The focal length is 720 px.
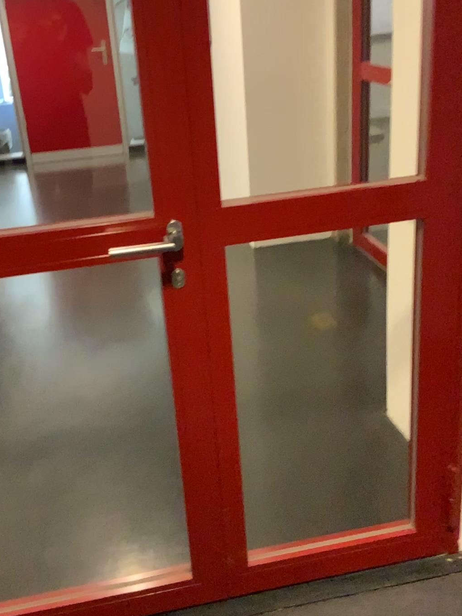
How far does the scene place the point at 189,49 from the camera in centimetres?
140

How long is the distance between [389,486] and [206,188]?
4.29ft

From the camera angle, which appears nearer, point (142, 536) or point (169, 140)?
point (169, 140)

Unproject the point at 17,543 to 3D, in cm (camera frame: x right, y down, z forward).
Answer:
(-65, 72, 225)

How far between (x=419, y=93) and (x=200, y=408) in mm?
894

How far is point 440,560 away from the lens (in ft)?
6.89

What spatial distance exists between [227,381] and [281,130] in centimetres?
276

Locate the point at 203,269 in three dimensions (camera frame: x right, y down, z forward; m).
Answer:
(-0.06, -0.09, 1.61)

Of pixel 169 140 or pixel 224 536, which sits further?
pixel 224 536

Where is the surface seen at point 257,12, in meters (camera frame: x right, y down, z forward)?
(0.15, -1.67, 4.00)

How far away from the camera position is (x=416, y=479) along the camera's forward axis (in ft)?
6.66

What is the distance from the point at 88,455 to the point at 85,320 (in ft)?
3.93

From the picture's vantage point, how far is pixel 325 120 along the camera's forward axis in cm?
426

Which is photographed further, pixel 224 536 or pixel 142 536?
pixel 142 536

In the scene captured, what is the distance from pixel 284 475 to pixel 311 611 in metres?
0.55

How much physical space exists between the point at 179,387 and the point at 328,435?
109 centimetres

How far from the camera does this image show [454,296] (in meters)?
1.78

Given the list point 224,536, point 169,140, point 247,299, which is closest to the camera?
point 169,140

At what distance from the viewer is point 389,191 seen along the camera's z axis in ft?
5.48

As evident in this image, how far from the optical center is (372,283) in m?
3.92

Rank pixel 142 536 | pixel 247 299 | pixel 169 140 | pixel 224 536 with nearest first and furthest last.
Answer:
pixel 169 140, pixel 224 536, pixel 142 536, pixel 247 299

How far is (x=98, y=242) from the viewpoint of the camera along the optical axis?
1515 millimetres

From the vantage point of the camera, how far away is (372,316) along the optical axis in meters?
3.56
